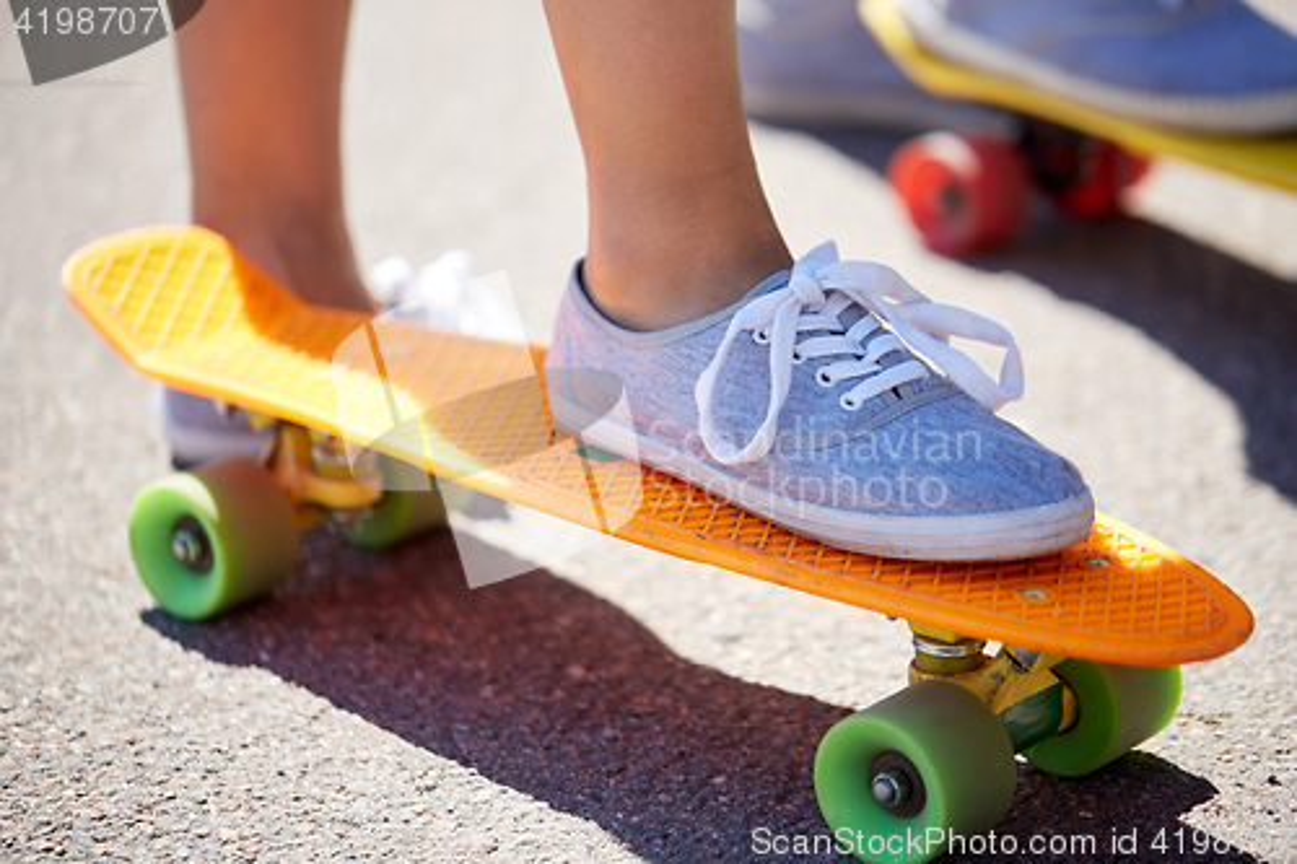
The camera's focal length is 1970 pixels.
### How long is it, the skateboard deck @ (540, 468)? (Unit: cm)
~55 centimeters

### Figure out the length of the gray sneaker @ (826, 416). (Unit: cm)
~22 centimeters

### What distance is there between the skateboard truck @ (999, 683) and the skateboard deck @ (540, 468)? (Unit: cm)
~21 centimeters

